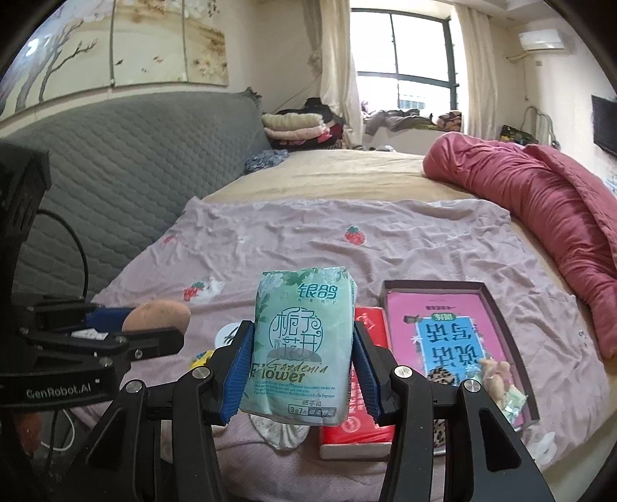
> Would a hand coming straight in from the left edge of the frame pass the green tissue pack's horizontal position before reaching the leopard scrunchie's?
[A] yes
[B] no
A
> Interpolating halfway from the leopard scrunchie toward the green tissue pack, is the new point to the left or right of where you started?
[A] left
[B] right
A
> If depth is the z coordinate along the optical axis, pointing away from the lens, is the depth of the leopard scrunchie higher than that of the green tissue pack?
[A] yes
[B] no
A
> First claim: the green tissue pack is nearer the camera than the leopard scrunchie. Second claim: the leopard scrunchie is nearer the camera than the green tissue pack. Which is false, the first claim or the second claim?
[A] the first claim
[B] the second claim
B
